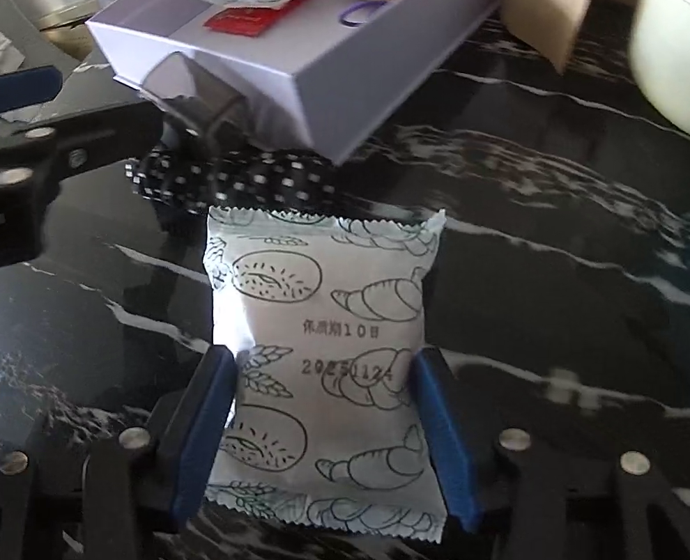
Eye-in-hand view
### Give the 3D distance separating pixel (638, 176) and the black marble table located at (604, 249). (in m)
0.050 m.

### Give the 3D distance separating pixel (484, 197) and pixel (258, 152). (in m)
0.100 m.

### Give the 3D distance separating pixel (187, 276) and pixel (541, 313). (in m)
0.147 m.

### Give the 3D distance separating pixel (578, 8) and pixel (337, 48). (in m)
0.133 m.

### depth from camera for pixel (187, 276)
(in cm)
18.1 cm.

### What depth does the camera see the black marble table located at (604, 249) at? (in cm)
15.3 cm.

